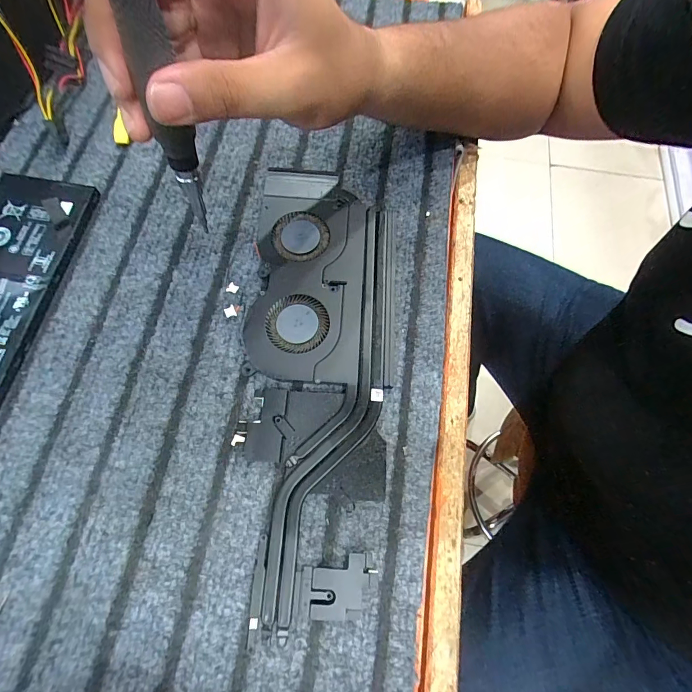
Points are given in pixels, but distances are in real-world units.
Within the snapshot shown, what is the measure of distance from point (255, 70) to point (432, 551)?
261 mm

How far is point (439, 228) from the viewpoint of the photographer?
29.8cm

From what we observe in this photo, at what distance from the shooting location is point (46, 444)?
0.769 feet

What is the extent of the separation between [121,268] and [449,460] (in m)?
0.265

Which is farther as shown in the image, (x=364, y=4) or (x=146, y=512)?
(x=364, y=4)

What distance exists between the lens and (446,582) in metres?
0.219

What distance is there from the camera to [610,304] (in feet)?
1.604

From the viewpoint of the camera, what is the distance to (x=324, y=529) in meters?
0.222

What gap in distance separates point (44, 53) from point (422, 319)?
0.380 meters

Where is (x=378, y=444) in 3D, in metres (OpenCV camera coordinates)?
(0.021, 0.061, 0.240)

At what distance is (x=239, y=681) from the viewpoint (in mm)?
197

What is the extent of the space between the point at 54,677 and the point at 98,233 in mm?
271

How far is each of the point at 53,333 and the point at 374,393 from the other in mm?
219

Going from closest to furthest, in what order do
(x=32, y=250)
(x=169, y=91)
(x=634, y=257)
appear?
(x=169, y=91) → (x=32, y=250) → (x=634, y=257)

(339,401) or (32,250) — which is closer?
(339,401)

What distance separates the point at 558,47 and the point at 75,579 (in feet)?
1.583

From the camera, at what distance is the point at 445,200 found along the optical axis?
1.010 feet

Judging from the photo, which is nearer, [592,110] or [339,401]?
[339,401]

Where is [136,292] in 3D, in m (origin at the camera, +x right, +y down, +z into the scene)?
(-0.148, -0.038, 0.271)

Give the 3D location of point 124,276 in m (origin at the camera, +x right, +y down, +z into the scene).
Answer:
(-0.159, -0.050, 0.275)

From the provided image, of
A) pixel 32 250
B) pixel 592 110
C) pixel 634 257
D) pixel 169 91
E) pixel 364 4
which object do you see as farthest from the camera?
pixel 634 257

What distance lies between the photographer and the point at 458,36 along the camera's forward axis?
0.821 ft

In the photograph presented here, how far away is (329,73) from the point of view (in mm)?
182
